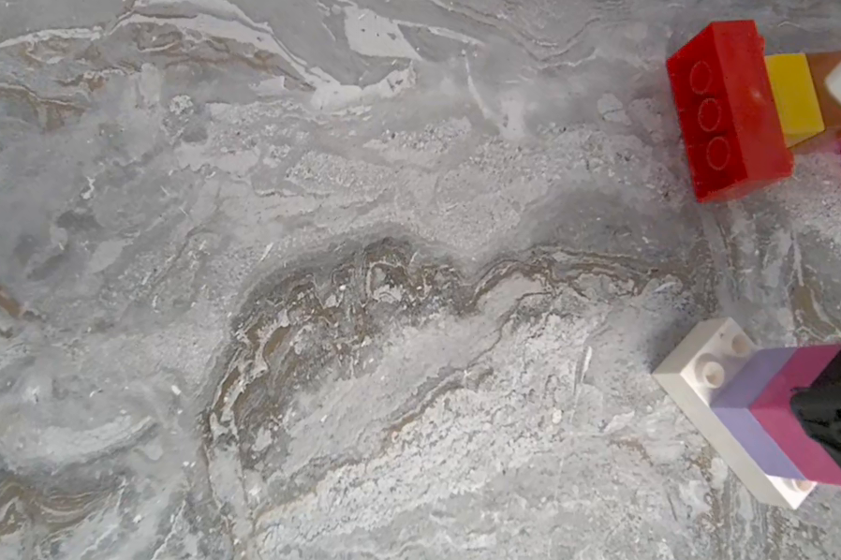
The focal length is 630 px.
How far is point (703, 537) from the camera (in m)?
0.25
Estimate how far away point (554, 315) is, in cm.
25.9
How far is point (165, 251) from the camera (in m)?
0.25
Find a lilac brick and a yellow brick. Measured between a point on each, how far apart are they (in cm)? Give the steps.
Lilac brick: at (763, 365), depth ≈ 23.8 cm
Yellow brick: at (789, 73), depth ≈ 25.6 cm
Gap across the image ≈ 11.1 cm
Depth gap = 25.6 − 23.8 = 1.8 cm
Total distance = √(gap across the image² + depth gap²) = √(11.1² + 1.8²) = 11.2 cm
